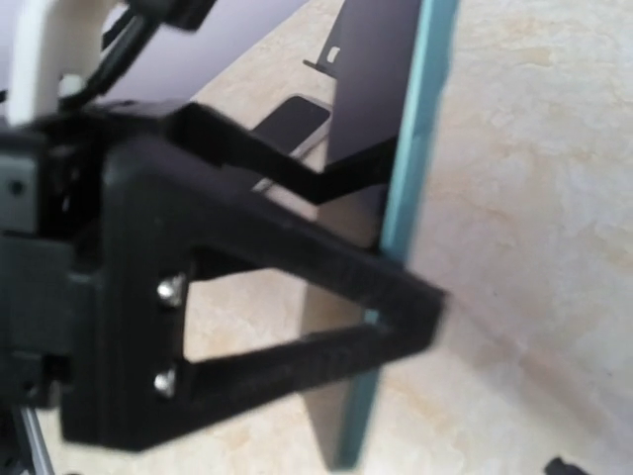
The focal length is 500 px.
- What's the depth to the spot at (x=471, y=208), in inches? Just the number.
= 12.9
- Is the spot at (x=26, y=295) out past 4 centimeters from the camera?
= Yep
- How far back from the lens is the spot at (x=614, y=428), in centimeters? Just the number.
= 21.6
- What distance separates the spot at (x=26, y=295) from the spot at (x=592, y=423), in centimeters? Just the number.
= 24.9
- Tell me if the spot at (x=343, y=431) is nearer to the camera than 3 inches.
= Nope
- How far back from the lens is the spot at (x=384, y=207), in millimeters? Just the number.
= 118
